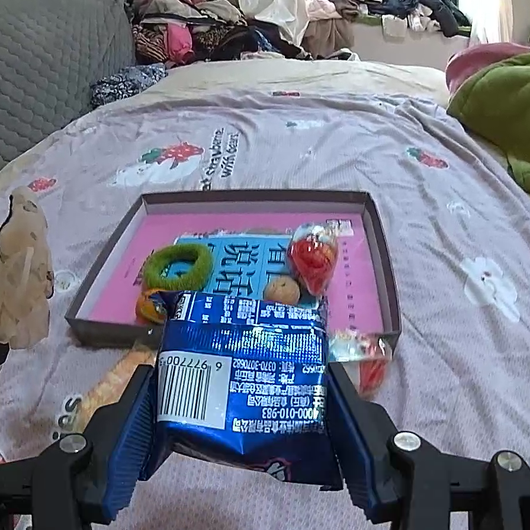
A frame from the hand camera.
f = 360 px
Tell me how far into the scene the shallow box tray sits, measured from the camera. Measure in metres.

Around 0.327m

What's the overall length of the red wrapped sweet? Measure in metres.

Around 0.067m

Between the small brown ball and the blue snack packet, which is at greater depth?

The small brown ball

